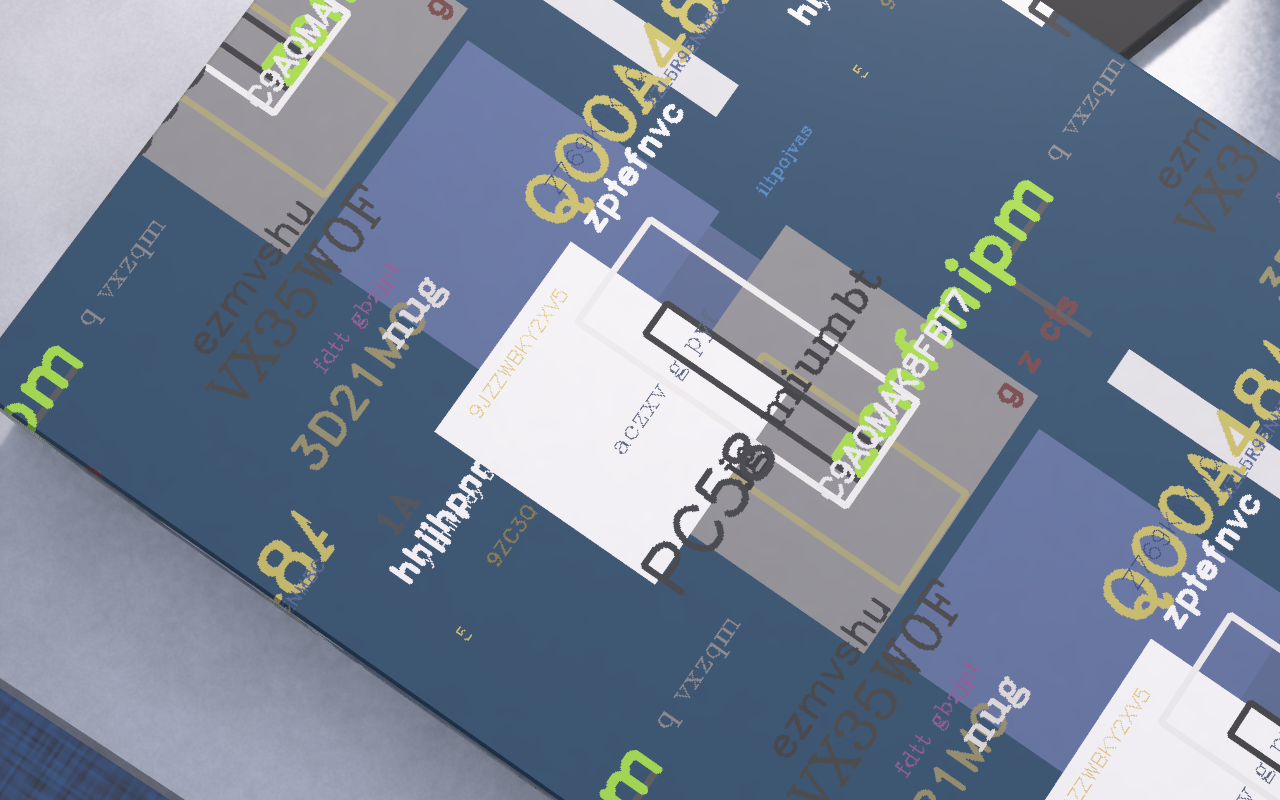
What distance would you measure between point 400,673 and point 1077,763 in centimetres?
14.3

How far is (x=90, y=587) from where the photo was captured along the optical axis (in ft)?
2.032

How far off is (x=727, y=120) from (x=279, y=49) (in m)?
0.099

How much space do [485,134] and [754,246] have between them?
6.3cm

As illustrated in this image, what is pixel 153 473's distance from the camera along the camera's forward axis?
22.45 inches

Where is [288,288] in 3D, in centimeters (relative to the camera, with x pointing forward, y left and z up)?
(57.8, 7.5, 2.4)

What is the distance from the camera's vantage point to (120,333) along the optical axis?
57.5 cm

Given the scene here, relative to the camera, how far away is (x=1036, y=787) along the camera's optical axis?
56.5 centimetres

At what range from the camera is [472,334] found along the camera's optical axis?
0.577 m

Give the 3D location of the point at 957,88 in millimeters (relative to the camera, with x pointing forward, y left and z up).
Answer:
(590, -70, 68)

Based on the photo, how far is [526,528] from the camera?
1.873 feet

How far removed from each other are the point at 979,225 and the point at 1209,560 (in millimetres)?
87

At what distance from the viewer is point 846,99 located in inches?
23.18

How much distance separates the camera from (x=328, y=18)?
0.588 m

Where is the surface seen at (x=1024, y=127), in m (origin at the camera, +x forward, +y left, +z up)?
(0.589, -0.084, 0.060)

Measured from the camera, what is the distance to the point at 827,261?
1.911 feet

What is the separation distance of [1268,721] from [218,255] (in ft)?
0.802

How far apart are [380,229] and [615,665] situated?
0.107 m
